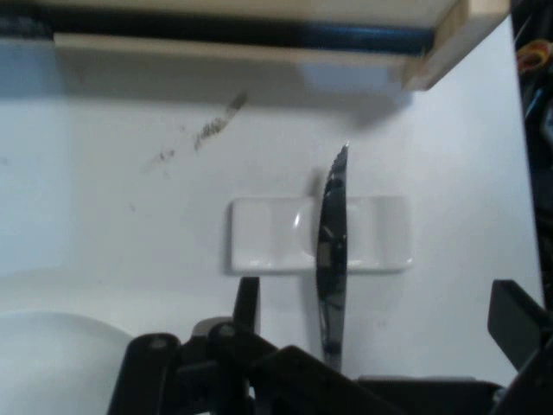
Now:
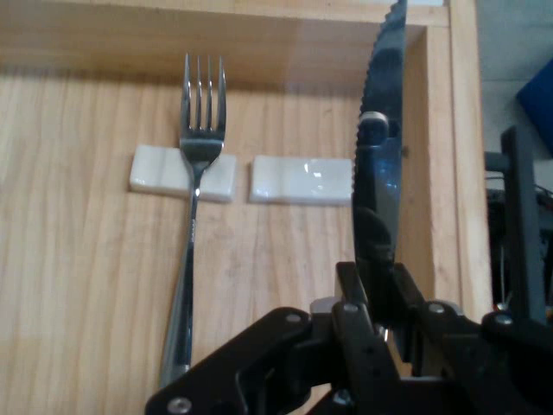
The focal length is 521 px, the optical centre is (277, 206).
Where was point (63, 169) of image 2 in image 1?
out of view
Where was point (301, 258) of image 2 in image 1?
out of view
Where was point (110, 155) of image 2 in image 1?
out of view
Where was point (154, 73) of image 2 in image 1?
out of view
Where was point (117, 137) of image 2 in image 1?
out of view
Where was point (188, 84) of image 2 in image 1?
out of view
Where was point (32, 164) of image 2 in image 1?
out of view
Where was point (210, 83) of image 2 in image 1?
out of view
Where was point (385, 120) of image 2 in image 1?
moved
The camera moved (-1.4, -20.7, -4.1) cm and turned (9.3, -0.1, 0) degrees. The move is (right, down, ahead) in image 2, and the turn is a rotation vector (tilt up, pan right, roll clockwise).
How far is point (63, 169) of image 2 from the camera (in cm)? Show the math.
Same point in image 1: out of view, so can't triangulate
Depth by eye ~ 39.4 cm
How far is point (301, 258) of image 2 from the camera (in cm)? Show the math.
Same point in image 1: out of view, so can't triangulate
Depth by eye ~ 38.6 cm
